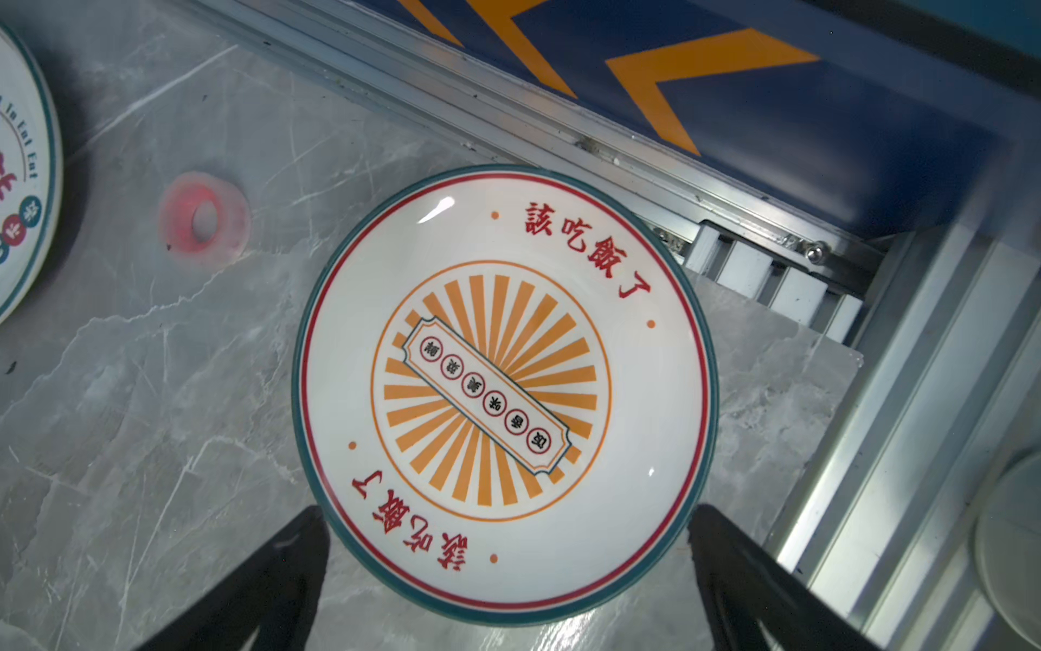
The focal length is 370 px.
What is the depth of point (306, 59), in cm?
21.3
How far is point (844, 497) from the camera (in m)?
0.17
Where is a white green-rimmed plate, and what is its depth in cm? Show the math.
Location: (504, 367)
Opposite edges: (293, 395), (716, 395)
Apparent size = 716 - 293 = 423 px
Actual size ≈ 19.9 cm
Depth = focal length * actual size / apparent size = 370 * 19.9 / 423 = 17.4 cm
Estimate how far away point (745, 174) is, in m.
0.21
